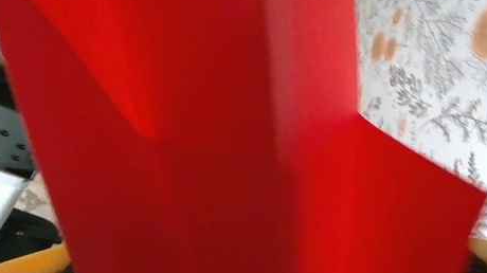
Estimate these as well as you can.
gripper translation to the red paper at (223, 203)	left 0.8 centimetres, up 2.9 centimetres, back 1.6 centimetres
